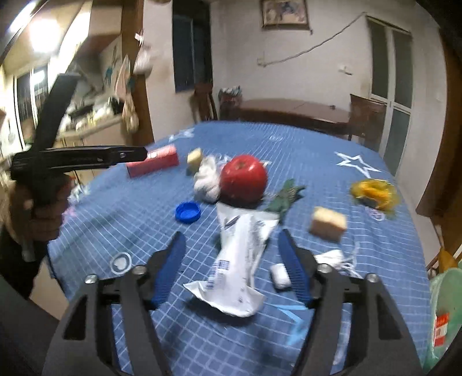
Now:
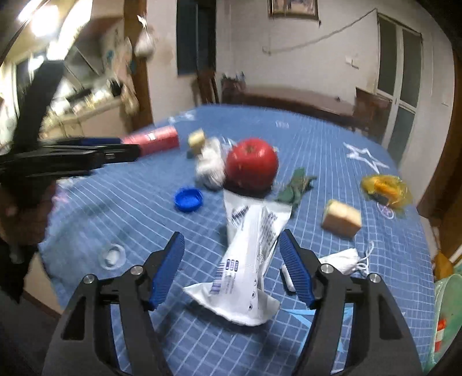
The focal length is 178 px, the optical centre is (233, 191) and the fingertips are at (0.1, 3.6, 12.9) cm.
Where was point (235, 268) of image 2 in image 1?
[227, 267]
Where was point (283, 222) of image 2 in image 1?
[270, 228]
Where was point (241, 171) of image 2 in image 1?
[233, 185]
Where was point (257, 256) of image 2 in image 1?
[246, 257]
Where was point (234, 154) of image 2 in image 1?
[227, 170]
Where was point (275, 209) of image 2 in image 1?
[264, 217]
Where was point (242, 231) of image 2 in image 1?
[234, 237]
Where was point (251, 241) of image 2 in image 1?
[241, 245]
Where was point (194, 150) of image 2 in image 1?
[192, 167]
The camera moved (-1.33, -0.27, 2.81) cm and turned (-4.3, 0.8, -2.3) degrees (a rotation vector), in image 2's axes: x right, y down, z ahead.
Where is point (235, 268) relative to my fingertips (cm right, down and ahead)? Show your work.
Match in image 1: (227, 267)
Lens distortion: small
Corrected for the turn = (227, 267) rotated by (4.3, -0.8, 2.3) degrees = (222, 251)
Shift in y = 251 - 268 = -17 px
Pixels from centre = 251 - 191 = 60 px
Depth = (focal length * move down - pixels from centre * move ahead) / shift = (178 * (-0.27) - 60 * 2.81) / (-17) = (-48.06 - 168.6) / (-17) = -216.66 / (-17) = 12.7 cm
Right of the camera ~ 0.2 cm
Down from the camera ~ 5.9 cm
Offset = (right, down, depth) - fingertips = (0.2, 5.9, 12.7) - (0.1, 3.6, 12.9) = (0.1, 2.3, -0.2) cm
If I closed now, would that point be between the fingertips? no
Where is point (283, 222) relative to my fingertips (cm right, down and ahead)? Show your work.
Match in image 1: (270, 228)
Lens distortion: small
Corrected for the turn = (270, 228) rotated by (4.3, -0.8, 2.3) degrees = (266, 216)
Shift in x = 266 - 283 = -17 px
Pixels from centre = 266 - 233 = 33 px
Depth = (focal length * move right - pixels from centre * move ahead) / shift = (178 * (-1.33) - 33 * 2.81) / (-17) = (-236.74 - 92.73) / (-17) = -329.47 / (-17) = 19.4 cm
Right of the camera ~ 5.6 cm
Down from the camera ~ 3.4 cm
Offset = (right, down, depth) - fingertips = (5.6, 3.4, 19.4) - (0.1, 3.6, 12.9) = (5.5, -0.2, 6.5) cm
If I closed now, would that point be between the fingertips? no
